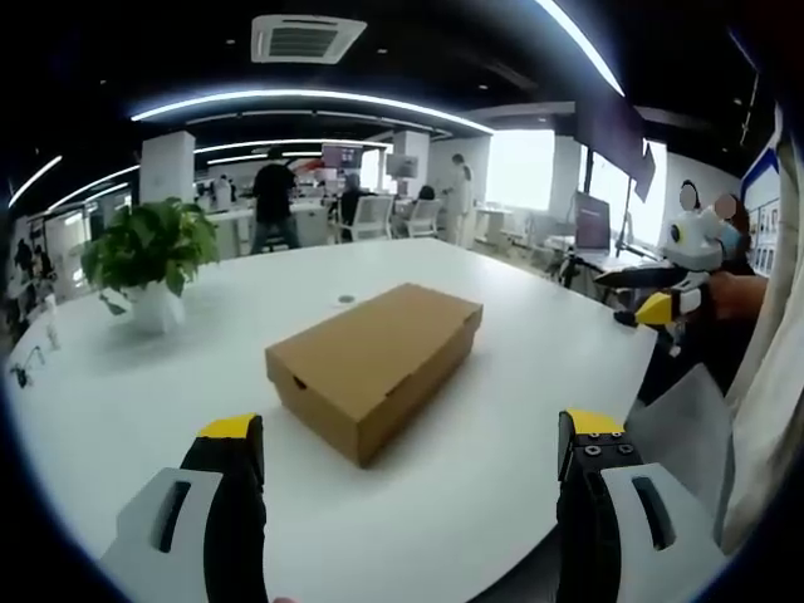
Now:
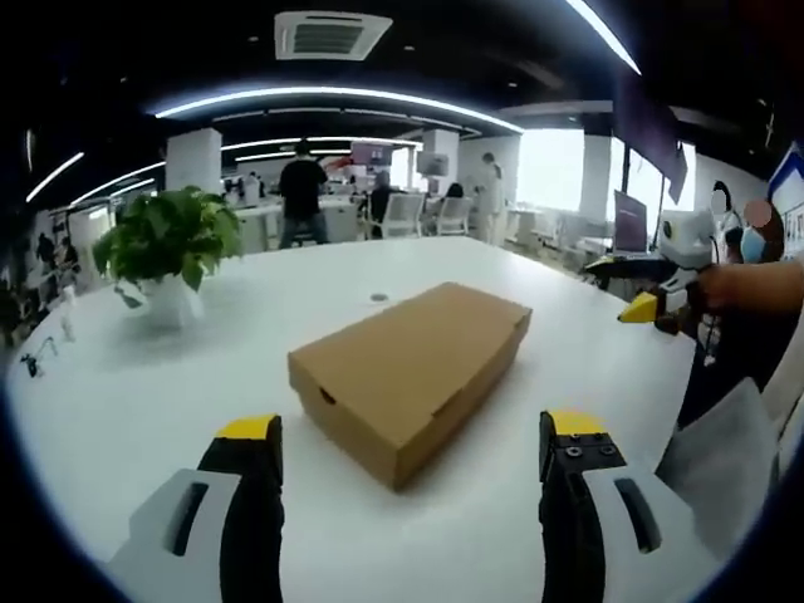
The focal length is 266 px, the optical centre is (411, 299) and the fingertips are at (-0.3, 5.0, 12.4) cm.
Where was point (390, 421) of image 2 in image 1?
[351, 399]
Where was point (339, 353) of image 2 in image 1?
[309, 347]
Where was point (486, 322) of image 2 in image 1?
[438, 317]
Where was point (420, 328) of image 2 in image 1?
[379, 324]
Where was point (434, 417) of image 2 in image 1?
[387, 397]
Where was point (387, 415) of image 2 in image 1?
[349, 394]
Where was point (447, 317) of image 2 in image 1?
[404, 314]
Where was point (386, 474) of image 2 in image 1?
[351, 449]
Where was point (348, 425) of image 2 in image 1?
[318, 408]
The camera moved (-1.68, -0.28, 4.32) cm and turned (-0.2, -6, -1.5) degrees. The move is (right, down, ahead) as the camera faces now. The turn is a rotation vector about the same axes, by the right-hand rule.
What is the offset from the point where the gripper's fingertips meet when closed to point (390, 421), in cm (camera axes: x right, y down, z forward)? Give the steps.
In image 1: (351, 399)
Lens distortion: small
With the camera's turn undone = (351, 399) rotated by (0.2, 6, 1.5) degrees = (377, 395)
Disparity in y = 395 − 421 = -26 px
Pixels from centre = 395 − 299 = 96 px
Depth = (focal length × move down − pixels from centre × move ahead) ÷ disparity = (266 × (-0.28) − 96 × 4.32) ÷ (-26) = (-74.48 − 414.72) ÷ (-26) = -489.2 ÷ (-26) = 18.8 cm
Right of the camera ≈ -1.6 cm
Down from the camera ≈ 9.3 cm
From the fingertips = (right, down, depth) − fingertips = (-1.6, 9.3, 18.8) − (-0.3, 5.0, 12.4) = (-1.3, 4.3, 6.4) cm
Is that point where the fingertips would close? no
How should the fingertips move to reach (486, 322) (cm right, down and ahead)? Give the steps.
In image 1: (438, 317)
Lens distortion: too large to triangulate
Depth by eye ≈ 33.1 cm
Right of the camera ≈ 9.7 cm
Down from the camera ≈ 2.9 cm
From the fingertips = (right, down, depth) − fingertips = (9.7, 2.9, 33.1) − (-0.3, 5.0, 12.4) = (10.0, -2.1, 20.7) cm
Is that point where the fingertips would close? no
